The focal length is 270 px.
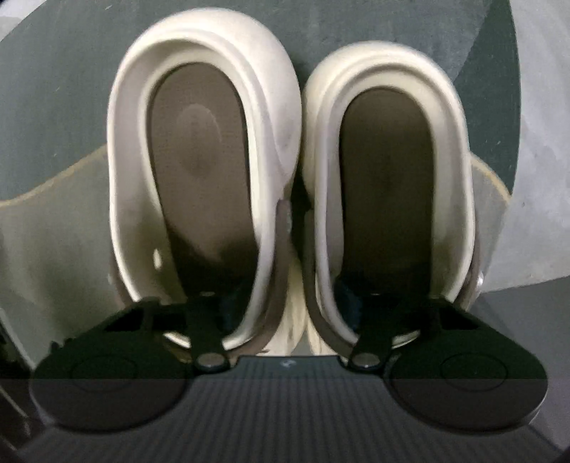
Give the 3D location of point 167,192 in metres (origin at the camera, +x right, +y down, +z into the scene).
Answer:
(-0.070, -0.023, 0.138)

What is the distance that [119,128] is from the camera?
113 mm

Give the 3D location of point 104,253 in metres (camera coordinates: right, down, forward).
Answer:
(-0.191, 0.022, 0.224)

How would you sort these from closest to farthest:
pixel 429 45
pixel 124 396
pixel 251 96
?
pixel 124 396 → pixel 251 96 → pixel 429 45

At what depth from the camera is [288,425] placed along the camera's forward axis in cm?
4.0

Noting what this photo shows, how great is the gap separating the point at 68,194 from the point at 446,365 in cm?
33.1

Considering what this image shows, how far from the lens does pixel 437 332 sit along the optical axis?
64 millimetres

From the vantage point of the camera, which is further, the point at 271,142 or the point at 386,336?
the point at 271,142

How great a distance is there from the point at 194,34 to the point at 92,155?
181 millimetres

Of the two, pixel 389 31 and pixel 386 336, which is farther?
pixel 389 31

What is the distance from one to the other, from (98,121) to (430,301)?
0.285 meters

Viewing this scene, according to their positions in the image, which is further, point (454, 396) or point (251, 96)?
point (251, 96)

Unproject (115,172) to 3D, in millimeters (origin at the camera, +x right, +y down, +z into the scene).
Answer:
(-93, -32, 117)

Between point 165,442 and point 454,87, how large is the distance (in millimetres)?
250

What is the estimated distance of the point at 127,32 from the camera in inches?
6.25

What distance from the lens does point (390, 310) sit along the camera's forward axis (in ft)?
0.267

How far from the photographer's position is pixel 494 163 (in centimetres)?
17.2

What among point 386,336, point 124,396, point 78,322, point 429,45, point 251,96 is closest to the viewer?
point 124,396

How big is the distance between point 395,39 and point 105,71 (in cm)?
25.9

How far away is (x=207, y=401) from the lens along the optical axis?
44mm

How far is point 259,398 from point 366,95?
5.15 inches

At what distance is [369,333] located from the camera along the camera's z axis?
0.225ft

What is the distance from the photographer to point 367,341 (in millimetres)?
65
